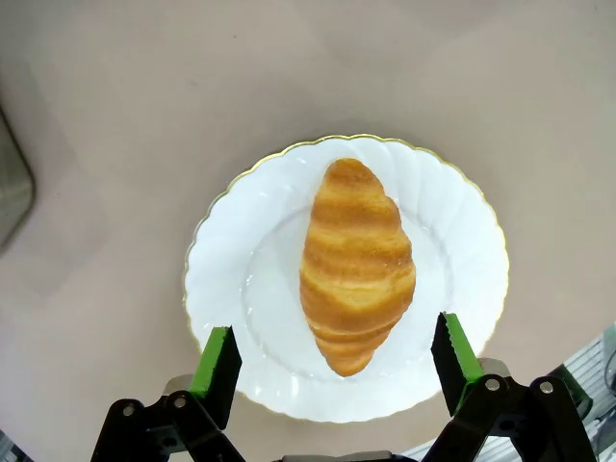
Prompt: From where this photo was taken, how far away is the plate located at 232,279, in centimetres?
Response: 22.3 centimetres

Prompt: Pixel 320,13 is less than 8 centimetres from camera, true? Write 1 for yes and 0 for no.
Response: 0

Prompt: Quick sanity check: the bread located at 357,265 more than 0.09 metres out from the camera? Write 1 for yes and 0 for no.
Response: 1

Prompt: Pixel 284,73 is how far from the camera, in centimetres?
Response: 19.3 centimetres

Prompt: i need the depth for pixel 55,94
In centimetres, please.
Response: 19.1 centimetres

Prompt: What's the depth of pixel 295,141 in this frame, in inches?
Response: 8.1 inches

